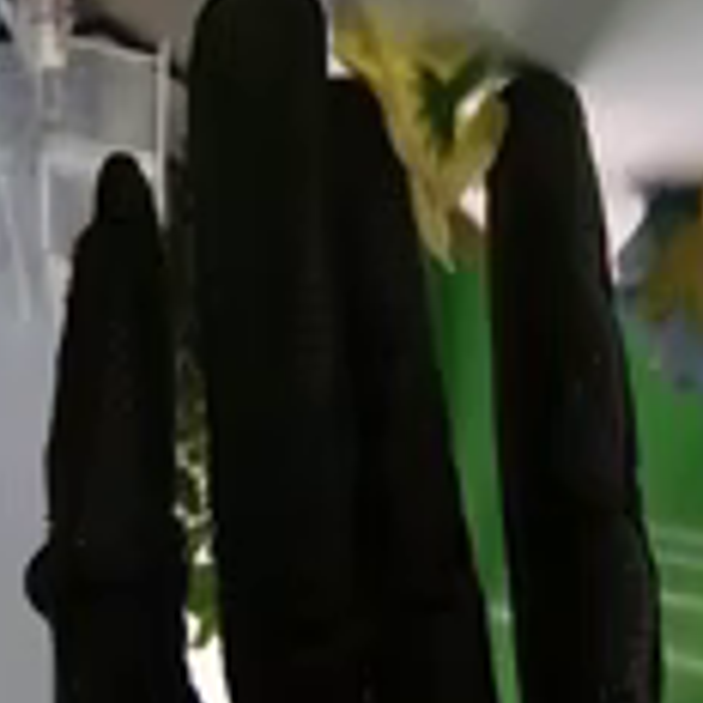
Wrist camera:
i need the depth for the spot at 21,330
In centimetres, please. ~322.1 centimetres.
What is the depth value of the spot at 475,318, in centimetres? ~136.9 centimetres.
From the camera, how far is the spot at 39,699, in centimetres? ~316.3 centimetres.
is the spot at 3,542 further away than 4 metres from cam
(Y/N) N.
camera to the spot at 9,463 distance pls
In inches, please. ~127.4 inches.
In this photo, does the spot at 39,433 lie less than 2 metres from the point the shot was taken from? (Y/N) N.
